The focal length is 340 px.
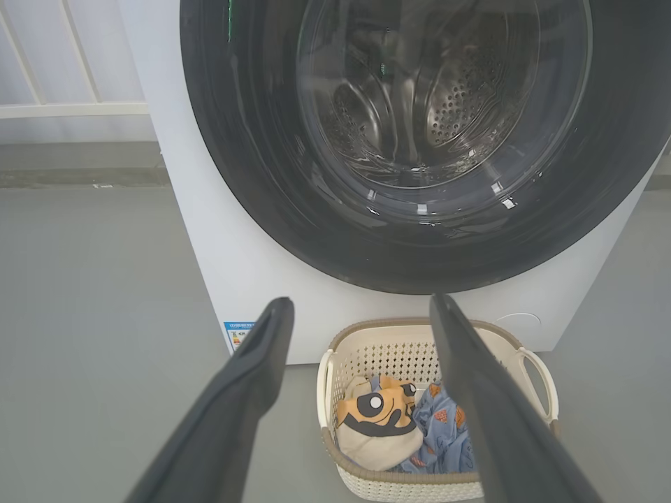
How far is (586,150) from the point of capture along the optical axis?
0.34 m

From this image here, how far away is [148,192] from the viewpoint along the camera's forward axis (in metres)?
1.15

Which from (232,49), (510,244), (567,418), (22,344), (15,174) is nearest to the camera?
(232,49)

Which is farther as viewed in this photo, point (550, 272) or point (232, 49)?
point (550, 272)

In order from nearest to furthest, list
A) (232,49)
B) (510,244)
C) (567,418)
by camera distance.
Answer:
(232,49) < (510,244) < (567,418)

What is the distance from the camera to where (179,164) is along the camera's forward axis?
0.39 metres

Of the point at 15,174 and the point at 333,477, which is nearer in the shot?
the point at 333,477

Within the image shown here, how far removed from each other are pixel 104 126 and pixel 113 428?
0.98m

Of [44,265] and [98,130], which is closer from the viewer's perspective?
[44,265]

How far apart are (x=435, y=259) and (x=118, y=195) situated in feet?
3.54

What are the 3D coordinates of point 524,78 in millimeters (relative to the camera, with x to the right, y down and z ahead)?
(208, -192, 361)

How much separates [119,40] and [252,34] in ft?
2.97

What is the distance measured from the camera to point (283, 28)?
0.30m

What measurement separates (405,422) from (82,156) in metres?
1.24

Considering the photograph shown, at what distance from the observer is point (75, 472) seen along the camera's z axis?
1.646 ft

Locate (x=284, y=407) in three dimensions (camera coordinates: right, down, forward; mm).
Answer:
(-81, 248, 570)

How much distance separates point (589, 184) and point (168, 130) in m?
0.46

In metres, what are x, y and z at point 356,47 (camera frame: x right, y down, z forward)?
(0.020, -0.209, 0.347)

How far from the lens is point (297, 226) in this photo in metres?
0.40

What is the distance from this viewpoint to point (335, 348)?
503 millimetres

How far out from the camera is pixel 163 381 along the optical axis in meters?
0.62

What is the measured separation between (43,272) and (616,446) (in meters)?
1.18

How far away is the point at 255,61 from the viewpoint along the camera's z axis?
0.31 m
